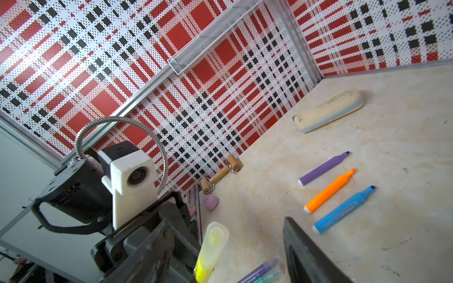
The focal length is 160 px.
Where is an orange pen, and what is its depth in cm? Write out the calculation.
Pixel: (342, 180)
Endpoints: (305, 212), (354, 169)
Size in the image = √((354 − 305)² + (212 − 169)²) = 65 px
Real size ≈ 12.4 cm
Depth = focal length × real size ÷ size in the image = 160 × 12.4 ÷ 65 = 30.5 cm
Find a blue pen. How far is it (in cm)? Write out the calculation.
Pixel: (323, 224)
Endpoints: (314, 230), (374, 186)
Size in the image = √((374 − 314)² + (230 − 186)²) = 74 px
Real size ≈ 12.3 cm
Depth = focal length × real size ÷ size in the image = 160 × 12.3 ÷ 74 = 26.6 cm
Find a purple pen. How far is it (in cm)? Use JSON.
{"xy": [331, 163], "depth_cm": 34.9}
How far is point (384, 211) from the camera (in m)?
0.24
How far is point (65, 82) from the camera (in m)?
0.55
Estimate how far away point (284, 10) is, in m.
0.64
